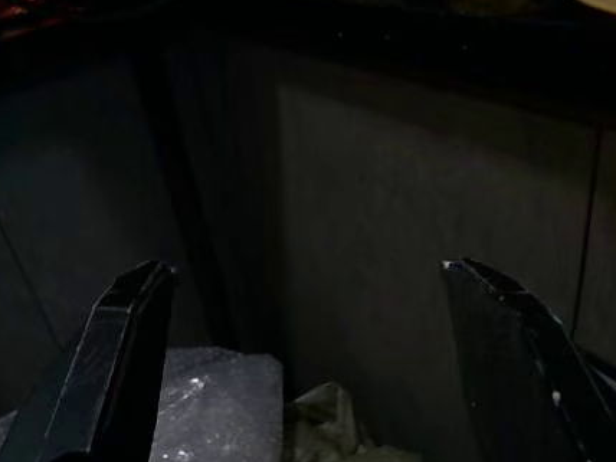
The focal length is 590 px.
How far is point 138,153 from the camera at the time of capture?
29.76 inches

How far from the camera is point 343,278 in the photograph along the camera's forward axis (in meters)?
0.70

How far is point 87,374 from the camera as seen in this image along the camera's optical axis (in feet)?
0.24

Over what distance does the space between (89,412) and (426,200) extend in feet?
1.54

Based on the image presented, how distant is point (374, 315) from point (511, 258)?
0.790 ft

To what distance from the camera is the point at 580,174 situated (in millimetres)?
378

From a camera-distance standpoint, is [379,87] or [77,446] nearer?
[77,446]

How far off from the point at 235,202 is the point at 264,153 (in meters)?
0.13

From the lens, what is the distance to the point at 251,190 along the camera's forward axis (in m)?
0.83

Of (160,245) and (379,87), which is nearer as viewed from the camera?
(379,87)

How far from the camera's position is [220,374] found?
26.59 inches

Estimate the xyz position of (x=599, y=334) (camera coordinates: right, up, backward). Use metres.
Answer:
(0.198, -0.070, -0.417)

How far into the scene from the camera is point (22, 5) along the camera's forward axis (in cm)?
52.0

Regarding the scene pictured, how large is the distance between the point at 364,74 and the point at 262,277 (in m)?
0.47

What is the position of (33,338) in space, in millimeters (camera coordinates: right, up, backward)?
(-362, -143, -761)

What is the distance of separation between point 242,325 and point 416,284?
44.2 centimetres

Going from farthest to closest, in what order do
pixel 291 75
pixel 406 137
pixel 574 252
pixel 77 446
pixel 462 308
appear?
pixel 291 75
pixel 406 137
pixel 574 252
pixel 462 308
pixel 77 446

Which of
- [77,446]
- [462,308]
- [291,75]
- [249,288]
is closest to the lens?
[77,446]

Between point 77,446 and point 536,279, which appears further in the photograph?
point 536,279

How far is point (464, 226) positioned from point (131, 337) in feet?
1.44

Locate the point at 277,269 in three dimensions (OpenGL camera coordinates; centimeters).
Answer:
(-4.5, -5.5, -86.1)

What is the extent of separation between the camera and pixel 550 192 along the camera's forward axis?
0.40m

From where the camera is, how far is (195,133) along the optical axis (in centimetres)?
79.6
